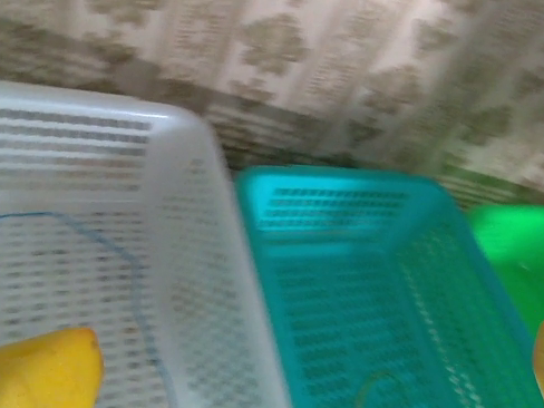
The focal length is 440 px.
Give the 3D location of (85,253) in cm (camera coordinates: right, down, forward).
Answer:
(-15.9, 4.2, 38.8)

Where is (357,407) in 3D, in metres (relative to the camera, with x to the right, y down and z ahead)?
(0.079, 0.188, 0.401)

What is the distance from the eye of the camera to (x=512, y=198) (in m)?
0.622

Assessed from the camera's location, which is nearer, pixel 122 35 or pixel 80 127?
pixel 80 127

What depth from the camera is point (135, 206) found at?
0.427 meters

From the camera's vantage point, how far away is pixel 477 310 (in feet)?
1.424

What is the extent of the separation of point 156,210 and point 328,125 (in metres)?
0.217

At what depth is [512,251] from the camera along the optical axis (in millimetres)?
601

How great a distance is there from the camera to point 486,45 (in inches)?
16.60

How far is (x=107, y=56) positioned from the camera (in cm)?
43.1

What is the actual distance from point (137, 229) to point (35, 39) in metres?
0.201

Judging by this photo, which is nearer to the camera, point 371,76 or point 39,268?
point 39,268

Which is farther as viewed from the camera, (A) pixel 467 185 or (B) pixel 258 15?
(A) pixel 467 185

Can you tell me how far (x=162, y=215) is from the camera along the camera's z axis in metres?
0.406

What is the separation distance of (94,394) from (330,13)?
38.1 centimetres

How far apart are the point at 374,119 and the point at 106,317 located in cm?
34.3

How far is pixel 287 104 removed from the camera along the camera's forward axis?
479 mm

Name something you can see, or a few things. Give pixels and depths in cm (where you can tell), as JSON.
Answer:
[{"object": "white basket", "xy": [187, 198], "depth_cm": 37.4}, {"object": "blue cable", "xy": [135, 273]}]
